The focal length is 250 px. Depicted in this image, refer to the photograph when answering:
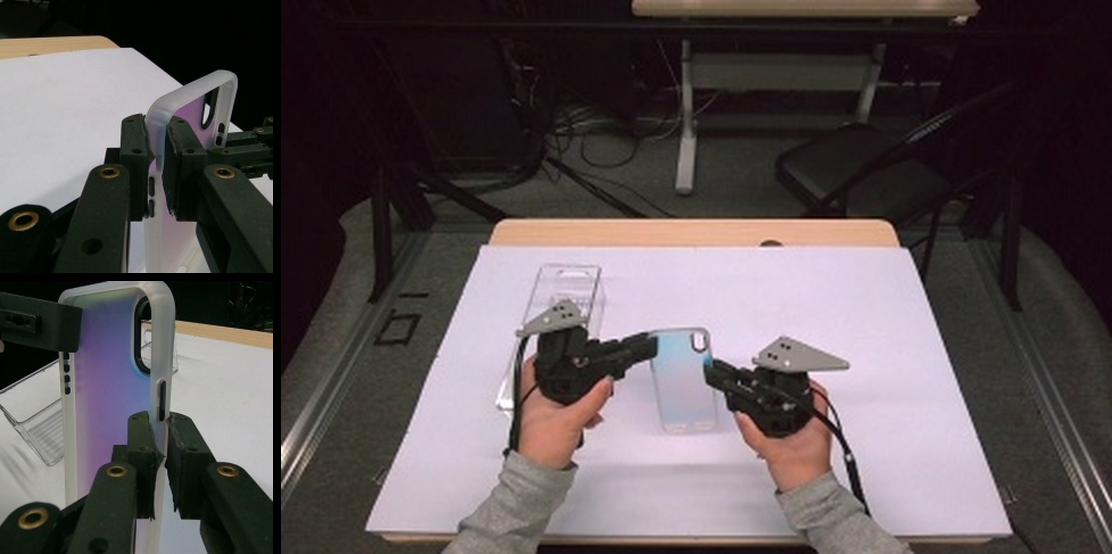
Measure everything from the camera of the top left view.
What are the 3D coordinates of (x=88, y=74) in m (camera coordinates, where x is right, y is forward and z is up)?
(-0.089, 0.457, 0.115)

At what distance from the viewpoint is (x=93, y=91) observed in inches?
16.69

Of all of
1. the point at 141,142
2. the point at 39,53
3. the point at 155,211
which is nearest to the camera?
the point at 141,142

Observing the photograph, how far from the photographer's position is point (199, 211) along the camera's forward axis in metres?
0.08

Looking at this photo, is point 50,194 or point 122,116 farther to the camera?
point 122,116

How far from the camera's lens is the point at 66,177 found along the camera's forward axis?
28.3 cm

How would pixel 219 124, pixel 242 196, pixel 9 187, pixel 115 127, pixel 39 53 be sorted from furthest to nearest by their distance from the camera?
pixel 39 53 > pixel 115 127 > pixel 9 187 > pixel 219 124 > pixel 242 196

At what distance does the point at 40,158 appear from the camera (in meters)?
0.29

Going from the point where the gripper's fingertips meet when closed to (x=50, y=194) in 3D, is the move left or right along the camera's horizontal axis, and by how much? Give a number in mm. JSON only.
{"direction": "left", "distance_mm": 101}

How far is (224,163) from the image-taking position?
0.505ft

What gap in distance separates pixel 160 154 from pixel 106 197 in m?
0.04

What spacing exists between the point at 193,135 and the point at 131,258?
199mm

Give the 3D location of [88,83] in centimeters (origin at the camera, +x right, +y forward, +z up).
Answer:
(-8.5, 43.7, 9.4)

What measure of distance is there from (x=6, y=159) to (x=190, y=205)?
0.25 m

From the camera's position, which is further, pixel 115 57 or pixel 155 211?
pixel 115 57

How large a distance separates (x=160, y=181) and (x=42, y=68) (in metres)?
0.38

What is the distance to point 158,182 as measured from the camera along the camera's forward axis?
103mm

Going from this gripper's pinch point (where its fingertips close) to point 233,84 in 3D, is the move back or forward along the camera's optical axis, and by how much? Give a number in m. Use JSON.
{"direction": "forward", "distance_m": 0.048}

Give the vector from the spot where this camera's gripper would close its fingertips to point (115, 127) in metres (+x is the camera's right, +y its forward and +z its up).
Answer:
(-0.042, 0.266, 0.015)

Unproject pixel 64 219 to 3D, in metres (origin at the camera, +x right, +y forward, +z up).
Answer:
(-0.020, 0.068, -0.023)

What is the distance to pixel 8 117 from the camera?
12.37 inches

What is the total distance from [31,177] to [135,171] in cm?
22.1

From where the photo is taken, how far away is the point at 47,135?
12.46 inches

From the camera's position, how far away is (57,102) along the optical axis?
14.52 inches

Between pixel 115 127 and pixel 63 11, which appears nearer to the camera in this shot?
pixel 115 127

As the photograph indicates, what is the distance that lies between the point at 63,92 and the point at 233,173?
36.0 centimetres

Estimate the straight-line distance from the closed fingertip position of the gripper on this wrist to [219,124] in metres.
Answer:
0.07
